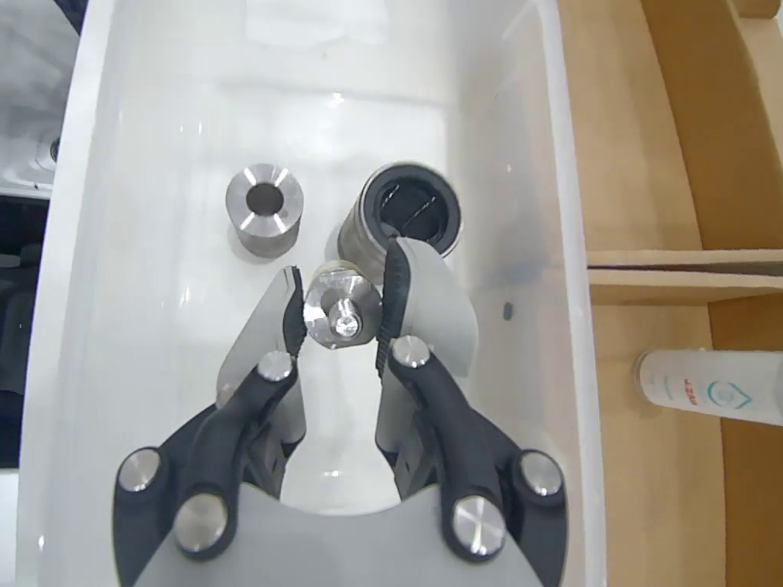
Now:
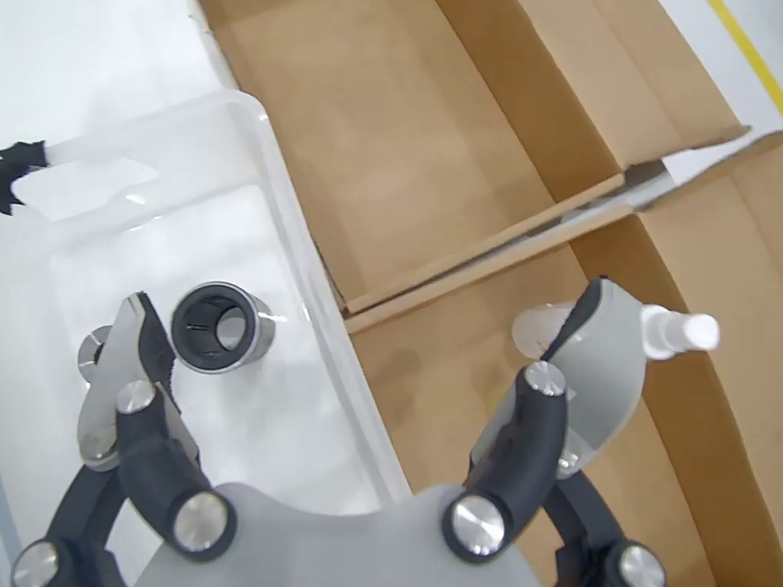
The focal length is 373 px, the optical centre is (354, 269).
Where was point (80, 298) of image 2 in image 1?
[218, 142]
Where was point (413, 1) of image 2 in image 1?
[630, 21]
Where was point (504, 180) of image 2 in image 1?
[669, 218]
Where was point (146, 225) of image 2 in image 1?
[317, 100]
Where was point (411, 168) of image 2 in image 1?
[590, 166]
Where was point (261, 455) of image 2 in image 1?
[351, 393]
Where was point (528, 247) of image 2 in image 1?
[725, 280]
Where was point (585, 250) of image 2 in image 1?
[723, 319]
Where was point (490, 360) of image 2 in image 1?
[611, 389]
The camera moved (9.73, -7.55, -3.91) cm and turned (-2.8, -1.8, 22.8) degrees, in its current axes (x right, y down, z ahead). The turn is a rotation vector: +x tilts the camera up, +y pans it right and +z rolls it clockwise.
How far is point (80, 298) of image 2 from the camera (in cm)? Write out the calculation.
Same point in image 1: (218, 142)
Lens distortion: small
With the camera's turn undone = (218, 142) rotated by (2.8, 1.8, -22.8) degrees = (187, 185)
Parallax in y = 185 − 298 = -113 px
Pixels from centre = 185 − 269 = -84 px
Depth = (focal length × move down − pixels from centre × move ahead) / parallax = (373 × (-7.55) − (-84) × (-3.91)) / (-113) = (-2816.15 − 328.44) / (-113) = -3144.59 / (-113) = 27.8 cm
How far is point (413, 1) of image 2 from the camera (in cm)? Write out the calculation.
Same point in image 1: (630, 21)
Lens distortion: too large to triangulate
Estimated depth ≈ 33.5 cm
